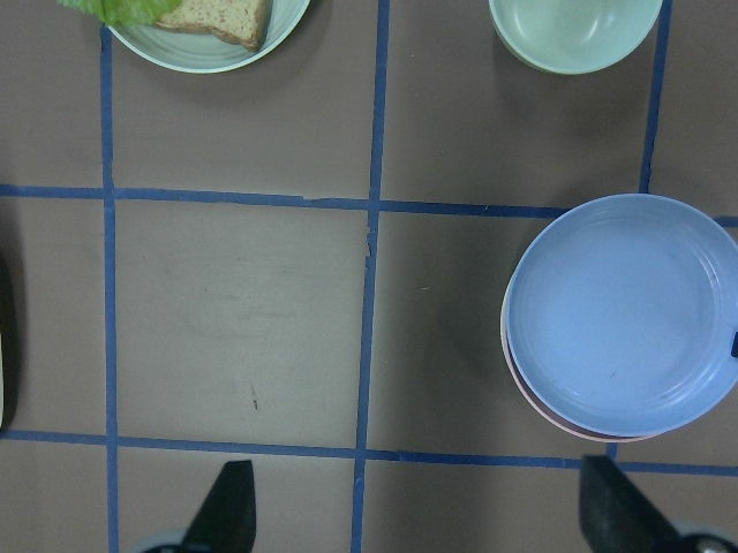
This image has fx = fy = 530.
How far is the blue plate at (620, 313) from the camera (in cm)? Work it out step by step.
Real size ≈ 21.2 cm
Edges: (621, 195), (621, 436)
Size in pixels = 436 − 195 = 241 px
Depth = focal length × real size / size in pixels = 530 × 21.2 / 241 = 46.6 cm
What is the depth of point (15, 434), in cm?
52.3
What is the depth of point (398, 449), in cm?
52.1
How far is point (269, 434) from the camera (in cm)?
52.0
